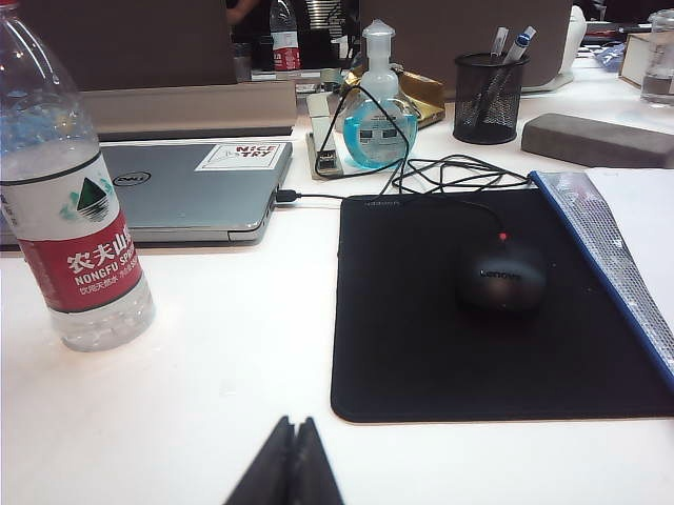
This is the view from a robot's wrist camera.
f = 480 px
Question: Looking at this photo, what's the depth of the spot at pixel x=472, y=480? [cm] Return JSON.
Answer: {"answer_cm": 23}

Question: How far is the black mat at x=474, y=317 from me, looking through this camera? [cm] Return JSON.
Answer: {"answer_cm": 33}

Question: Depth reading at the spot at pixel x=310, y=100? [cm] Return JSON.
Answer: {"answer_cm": 64}

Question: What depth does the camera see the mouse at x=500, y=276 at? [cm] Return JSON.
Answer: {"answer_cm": 32}

